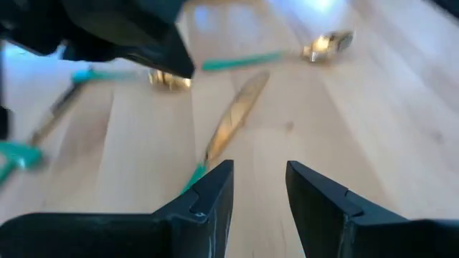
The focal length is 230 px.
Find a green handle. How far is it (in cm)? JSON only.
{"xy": [212, 64], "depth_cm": 28.3}
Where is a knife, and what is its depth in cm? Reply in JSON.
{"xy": [237, 113], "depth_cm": 23.3}
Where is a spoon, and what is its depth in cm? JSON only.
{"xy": [332, 43], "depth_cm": 27.2}
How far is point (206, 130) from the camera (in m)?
0.23
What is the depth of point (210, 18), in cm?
35.2
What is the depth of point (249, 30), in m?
0.32
